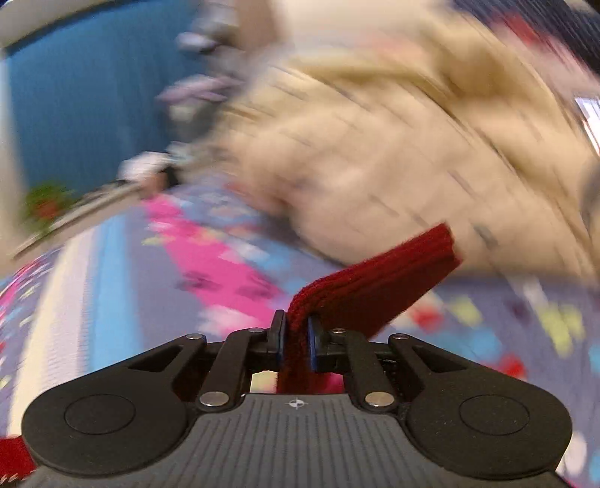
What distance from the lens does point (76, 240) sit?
3.073 feet

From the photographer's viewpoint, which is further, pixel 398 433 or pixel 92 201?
pixel 92 201

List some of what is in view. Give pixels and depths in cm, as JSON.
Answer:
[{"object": "cream star-print duvet", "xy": [412, 149], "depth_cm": 32.3}, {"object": "red sleeve", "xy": [379, 285], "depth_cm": 13.4}]

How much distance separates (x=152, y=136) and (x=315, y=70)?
2075mm

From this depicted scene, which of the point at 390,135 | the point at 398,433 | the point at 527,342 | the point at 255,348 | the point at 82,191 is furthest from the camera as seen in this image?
the point at 82,191

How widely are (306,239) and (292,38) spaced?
6.690 ft

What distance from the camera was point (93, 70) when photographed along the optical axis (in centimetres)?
146.5

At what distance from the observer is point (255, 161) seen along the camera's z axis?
0.44 m

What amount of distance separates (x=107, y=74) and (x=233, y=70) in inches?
43.08

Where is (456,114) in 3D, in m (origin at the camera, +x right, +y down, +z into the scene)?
(0.248, -0.214, 0.350)

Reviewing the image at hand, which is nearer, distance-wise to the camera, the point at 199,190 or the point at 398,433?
the point at 398,433

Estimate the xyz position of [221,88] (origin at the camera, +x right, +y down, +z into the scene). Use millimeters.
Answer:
(-518, -1115, 1636)

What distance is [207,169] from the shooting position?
5.628 feet

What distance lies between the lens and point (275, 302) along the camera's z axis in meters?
0.40

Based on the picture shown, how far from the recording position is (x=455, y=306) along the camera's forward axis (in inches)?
12.02

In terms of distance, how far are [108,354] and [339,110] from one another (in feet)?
1.66

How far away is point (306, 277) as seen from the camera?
43.7 cm

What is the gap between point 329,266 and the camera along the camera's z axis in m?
0.45
